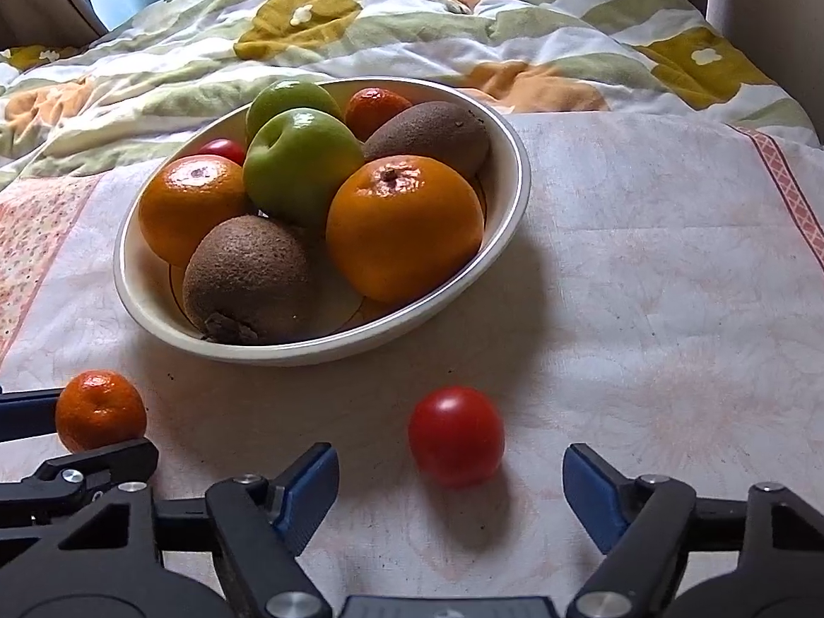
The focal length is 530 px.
> Ignore everything else; how wide is the tomato?
(a) 0.3 inches
(b) 0.7 inches
(c) 0.5 inches
(d) 1.2 inches
d
> How far does the tomato lie from the point of view of this shot?
(a) 6.4 inches
(b) 31.0 inches
(c) 14.1 inches
(d) 2.9 inches
a
